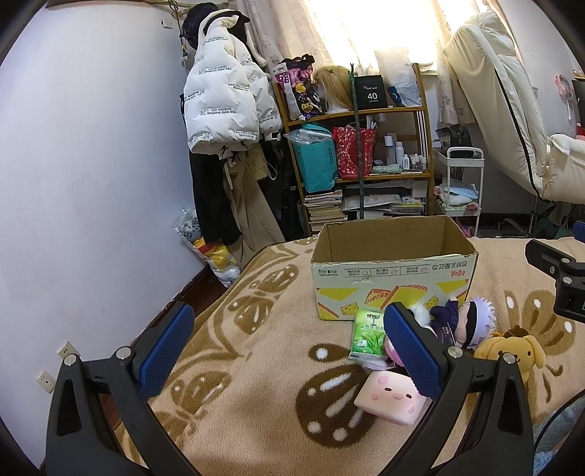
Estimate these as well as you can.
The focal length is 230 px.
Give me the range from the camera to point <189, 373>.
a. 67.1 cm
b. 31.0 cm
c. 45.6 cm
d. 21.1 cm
b
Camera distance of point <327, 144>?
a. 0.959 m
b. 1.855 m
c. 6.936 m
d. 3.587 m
a
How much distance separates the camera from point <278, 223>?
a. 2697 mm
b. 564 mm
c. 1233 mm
c
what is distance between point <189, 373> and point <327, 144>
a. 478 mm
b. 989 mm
b
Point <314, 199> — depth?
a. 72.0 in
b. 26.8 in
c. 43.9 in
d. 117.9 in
c
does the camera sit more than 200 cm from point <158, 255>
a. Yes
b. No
b
